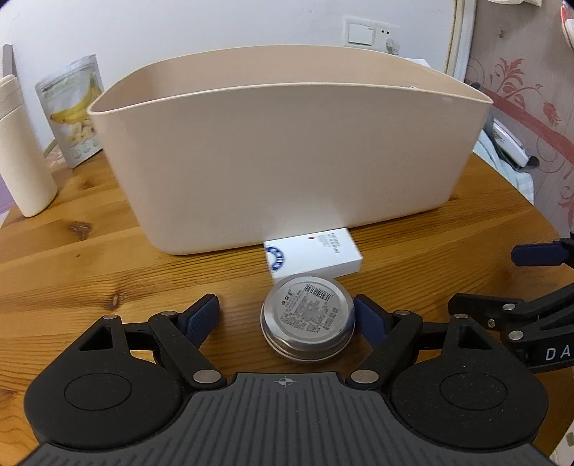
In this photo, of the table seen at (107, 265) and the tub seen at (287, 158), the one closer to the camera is the tub.
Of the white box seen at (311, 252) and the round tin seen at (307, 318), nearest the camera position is the round tin.
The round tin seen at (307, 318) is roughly 5 centimeters across.
